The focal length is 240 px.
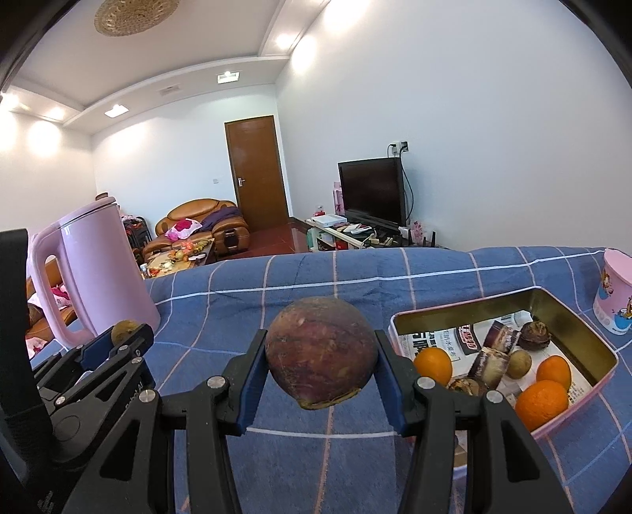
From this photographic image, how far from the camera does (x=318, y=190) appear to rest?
2995 mm

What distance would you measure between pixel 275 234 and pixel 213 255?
5.987 feet

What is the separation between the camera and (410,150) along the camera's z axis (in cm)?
137.3

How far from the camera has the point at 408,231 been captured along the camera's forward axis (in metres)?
1.333

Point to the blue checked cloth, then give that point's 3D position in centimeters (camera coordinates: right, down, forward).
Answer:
(300, 276), at (-2.4, 0.6, 30.3)

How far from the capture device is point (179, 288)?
0.347 m

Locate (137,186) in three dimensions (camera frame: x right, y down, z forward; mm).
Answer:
(-3154, -1502, 3155)

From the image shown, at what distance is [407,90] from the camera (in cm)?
116.1

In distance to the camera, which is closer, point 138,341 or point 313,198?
point 138,341

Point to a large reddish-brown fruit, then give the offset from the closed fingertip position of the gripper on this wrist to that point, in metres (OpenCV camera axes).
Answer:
(321, 354), offset (0.000, -0.007, -0.045)

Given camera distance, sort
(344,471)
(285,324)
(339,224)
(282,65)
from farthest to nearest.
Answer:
1. (282,65)
2. (339,224)
3. (344,471)
4. (285,324)

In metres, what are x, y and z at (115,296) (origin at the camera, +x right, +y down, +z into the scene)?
(-0.279, 0.033, 0.245)

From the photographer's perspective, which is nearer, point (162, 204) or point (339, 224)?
point (339, 224)

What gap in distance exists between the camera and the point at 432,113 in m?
1.078

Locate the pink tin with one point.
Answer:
(584, 336)

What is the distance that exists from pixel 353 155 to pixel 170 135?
3363 mm

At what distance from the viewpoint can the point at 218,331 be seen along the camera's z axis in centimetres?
28.8

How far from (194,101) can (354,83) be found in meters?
3.245

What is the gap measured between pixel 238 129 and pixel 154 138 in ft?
5.125

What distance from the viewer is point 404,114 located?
1.284 m
